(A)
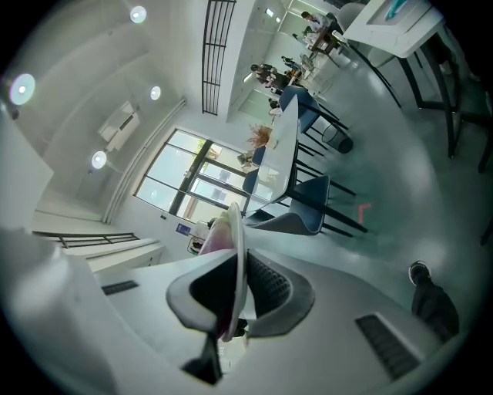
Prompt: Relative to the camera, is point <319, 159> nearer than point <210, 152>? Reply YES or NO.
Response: YES

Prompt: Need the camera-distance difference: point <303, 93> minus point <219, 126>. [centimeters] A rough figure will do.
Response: That's about -702 cm.

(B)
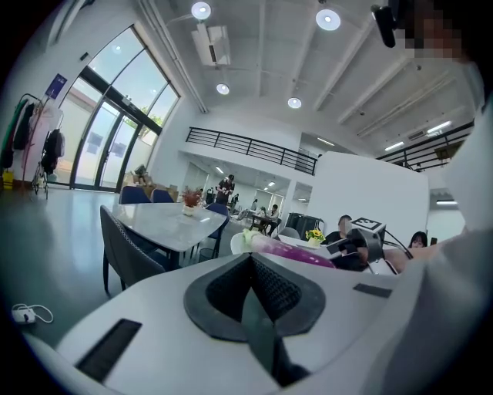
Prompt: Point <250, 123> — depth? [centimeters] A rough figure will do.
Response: 860 cm, roughly.

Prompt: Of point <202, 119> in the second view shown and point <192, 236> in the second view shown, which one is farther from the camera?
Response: Point <202, 119> in the second view shown is more distant.

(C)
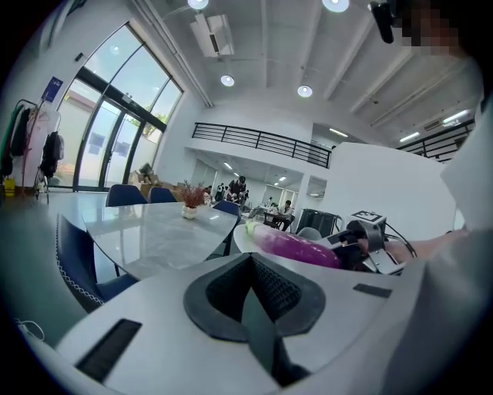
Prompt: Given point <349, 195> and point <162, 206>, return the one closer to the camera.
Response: Point <162, 206>.

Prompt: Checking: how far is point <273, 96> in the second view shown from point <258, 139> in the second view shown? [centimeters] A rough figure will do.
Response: 478 cm

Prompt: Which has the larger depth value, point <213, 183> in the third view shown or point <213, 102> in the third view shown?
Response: The more distant is point <213, 183> in the third view shown.

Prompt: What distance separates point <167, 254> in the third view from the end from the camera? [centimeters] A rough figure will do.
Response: 562 cm.

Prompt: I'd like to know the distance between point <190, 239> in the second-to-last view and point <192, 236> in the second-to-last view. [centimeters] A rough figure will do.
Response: Best guess: 7 cm.

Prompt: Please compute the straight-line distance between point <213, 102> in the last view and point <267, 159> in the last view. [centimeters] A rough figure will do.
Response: Just about 736 cm.

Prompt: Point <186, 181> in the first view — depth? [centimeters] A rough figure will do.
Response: About 746 cm from the camera.

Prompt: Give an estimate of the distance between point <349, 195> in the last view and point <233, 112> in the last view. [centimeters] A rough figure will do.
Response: It comes to 993 cm.

